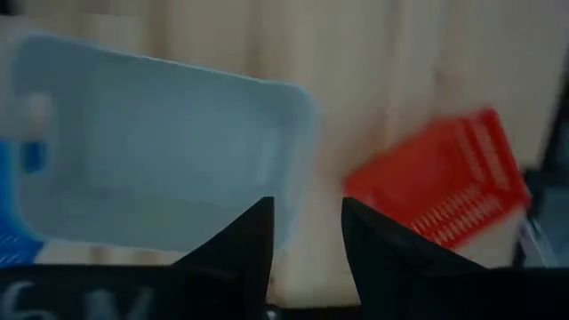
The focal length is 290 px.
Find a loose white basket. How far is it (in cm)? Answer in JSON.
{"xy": [160, 152], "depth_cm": 26.1}
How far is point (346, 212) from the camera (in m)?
0.100
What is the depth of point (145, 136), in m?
0.257
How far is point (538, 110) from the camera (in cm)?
31.3
